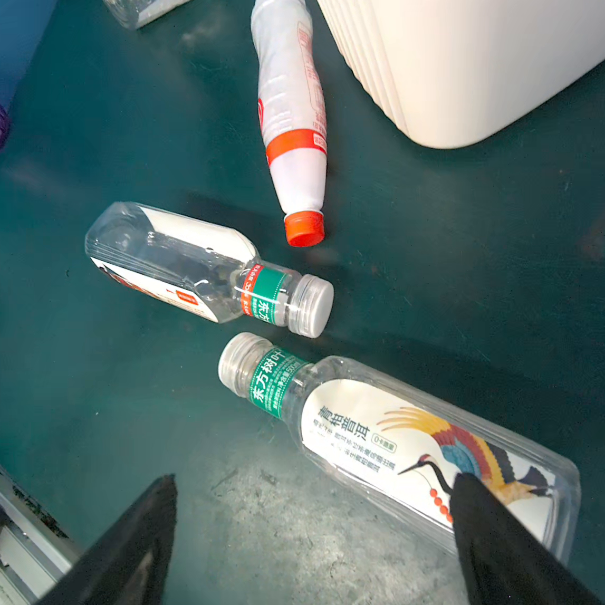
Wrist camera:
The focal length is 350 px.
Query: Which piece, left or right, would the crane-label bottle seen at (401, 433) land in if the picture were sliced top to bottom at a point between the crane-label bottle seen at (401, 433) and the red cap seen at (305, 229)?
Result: right
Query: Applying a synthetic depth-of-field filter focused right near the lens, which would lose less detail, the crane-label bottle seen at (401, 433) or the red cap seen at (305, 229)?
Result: the crane-label bottle
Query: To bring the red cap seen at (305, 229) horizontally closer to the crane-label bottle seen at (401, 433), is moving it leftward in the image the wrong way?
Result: yes
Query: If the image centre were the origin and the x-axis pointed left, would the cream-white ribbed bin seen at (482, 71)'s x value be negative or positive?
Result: negative
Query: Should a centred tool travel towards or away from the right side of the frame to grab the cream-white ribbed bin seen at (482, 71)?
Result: towards
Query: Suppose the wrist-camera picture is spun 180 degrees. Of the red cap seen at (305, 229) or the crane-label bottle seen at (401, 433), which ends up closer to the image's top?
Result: the crane-label bottle
